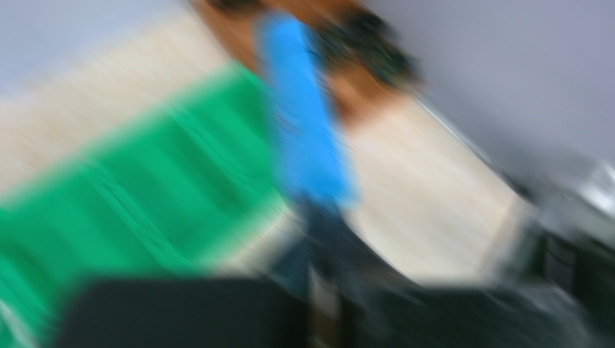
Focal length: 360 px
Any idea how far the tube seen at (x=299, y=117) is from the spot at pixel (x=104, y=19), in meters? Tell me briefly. ~0.540 m
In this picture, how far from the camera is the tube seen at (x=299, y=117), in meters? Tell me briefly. Estimated at 0.168 m.
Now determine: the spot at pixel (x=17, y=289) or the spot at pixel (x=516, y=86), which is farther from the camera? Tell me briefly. Farther: the spot at pixel (x=516, y=86)
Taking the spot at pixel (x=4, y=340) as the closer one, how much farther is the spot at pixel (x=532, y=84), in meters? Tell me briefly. Around 0.172 m deeper.
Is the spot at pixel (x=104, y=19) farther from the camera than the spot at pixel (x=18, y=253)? yes
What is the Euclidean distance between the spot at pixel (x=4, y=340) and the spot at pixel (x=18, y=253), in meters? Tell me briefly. The distance is about 0.093 m.
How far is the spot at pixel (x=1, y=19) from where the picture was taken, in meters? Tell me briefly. The camera is 0.449 m from the spot at pixel (x=1, y=19).
